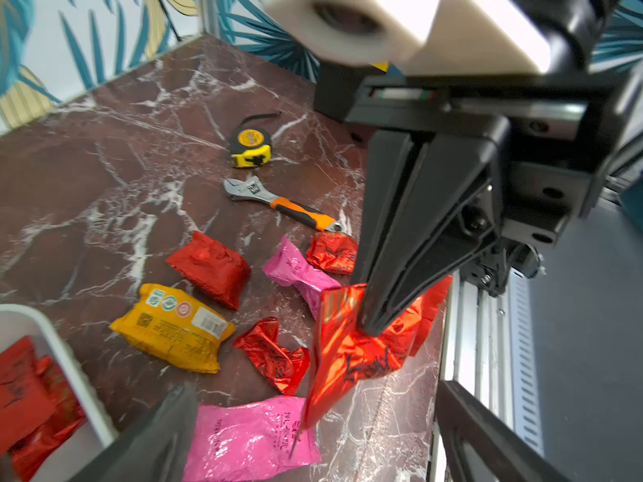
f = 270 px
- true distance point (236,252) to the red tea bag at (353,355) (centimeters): 26.1
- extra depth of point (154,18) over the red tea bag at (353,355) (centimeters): 47.1
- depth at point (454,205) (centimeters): 10.0
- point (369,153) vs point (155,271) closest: point (369,153)
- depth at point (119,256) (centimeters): 33.8
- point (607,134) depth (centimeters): 8.3
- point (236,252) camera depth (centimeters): 34.3
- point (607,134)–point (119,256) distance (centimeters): 43.1
